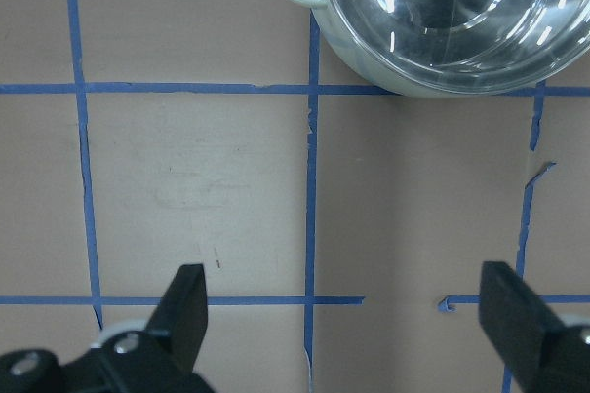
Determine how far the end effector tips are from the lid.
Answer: 33.1 cm
